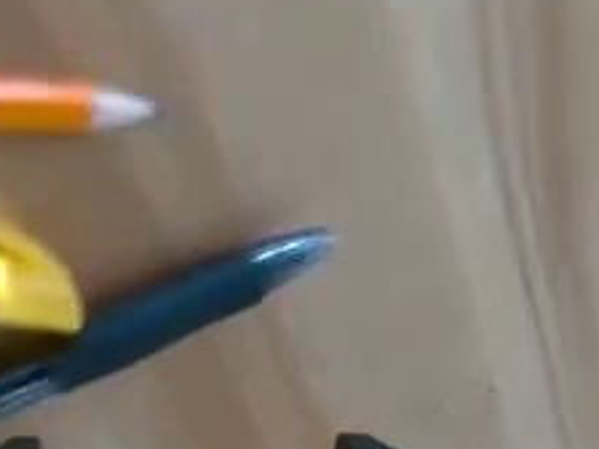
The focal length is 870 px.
The depth of the spot at (584, 338) is 0.215 m.
Looking through the camera, the spot at (25, 327) is about 0.137 m away.
The distance separating the spot at (399, 383) and the spot at (525, 140) is roughly 0.055 m.
